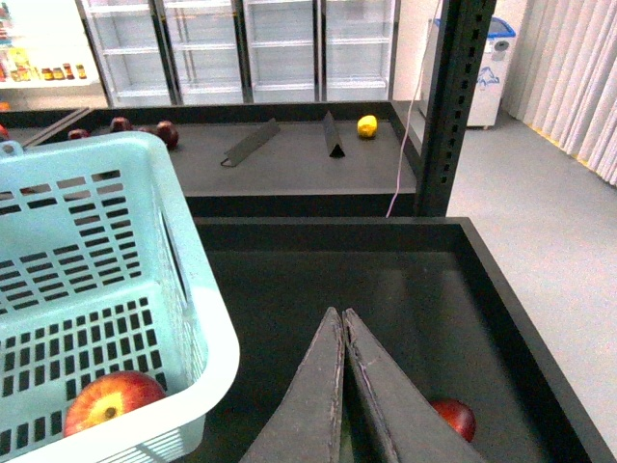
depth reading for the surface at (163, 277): 426 millimeters.
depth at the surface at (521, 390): 513 millimeters.
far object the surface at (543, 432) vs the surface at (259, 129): The surface at (259, 129).
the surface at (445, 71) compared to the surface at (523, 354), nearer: The surface at (523, 354).
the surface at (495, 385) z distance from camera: 532 millimeters.
